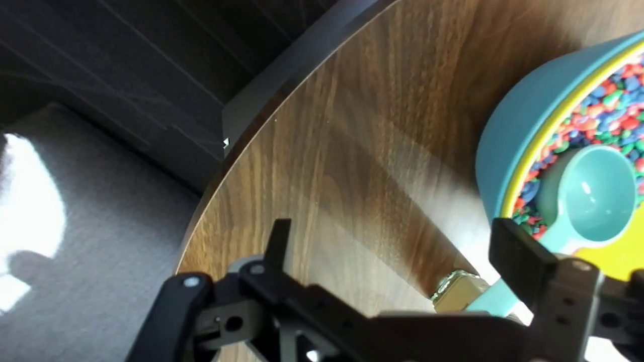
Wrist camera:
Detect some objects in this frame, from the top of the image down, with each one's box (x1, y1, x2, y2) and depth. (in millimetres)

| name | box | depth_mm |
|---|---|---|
| blue bowl | [475, 31, 644, 222] | 199 |
| yellow bowl | [500, 42, 644, 280] | 271 |
| colorful pebble | [512, 56, 644, 240] | 205 |
| teal measuring scoop | [466, 145, 637, 317] | 235 |

